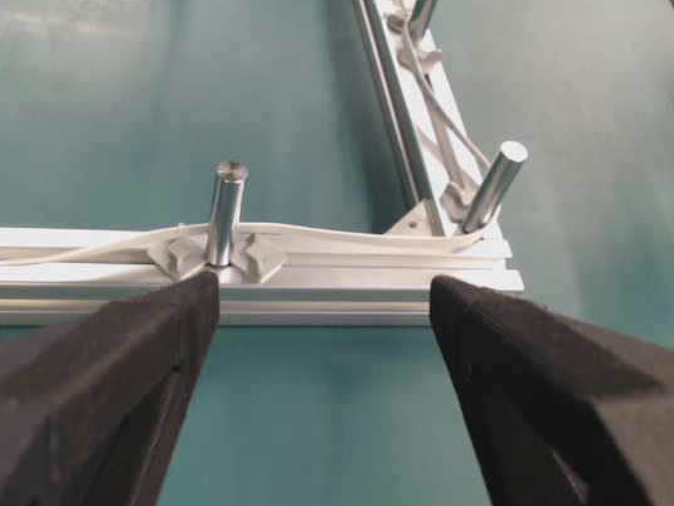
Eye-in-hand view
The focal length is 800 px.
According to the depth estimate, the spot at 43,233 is 33.2 cm from the camera.
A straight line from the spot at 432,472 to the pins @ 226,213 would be 13.6 cm long.
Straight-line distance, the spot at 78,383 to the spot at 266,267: 25.2 cm.
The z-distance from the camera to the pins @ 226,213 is 31.9 cm.
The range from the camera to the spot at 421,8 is 46.0 cm.
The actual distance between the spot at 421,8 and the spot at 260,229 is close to 18.8 cm.
